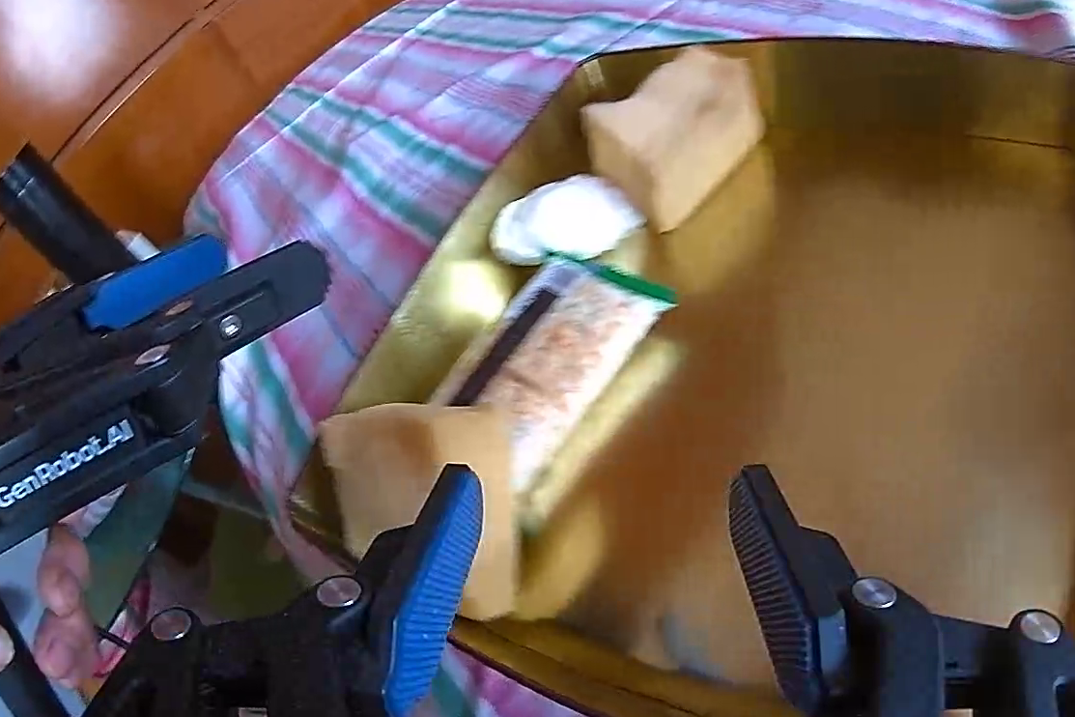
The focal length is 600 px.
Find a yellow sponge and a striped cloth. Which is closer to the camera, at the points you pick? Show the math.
Yellow sponge: at (667, 146), depth ~ 24.9 cm
Striped cloth: at (367, 155), depth ~ 43.2 cm
Compare the depths: 24.9 < 43.2
Closer: yellow sponge
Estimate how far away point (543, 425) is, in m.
0.21
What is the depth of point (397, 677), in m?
0.07
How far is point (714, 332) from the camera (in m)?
0.23
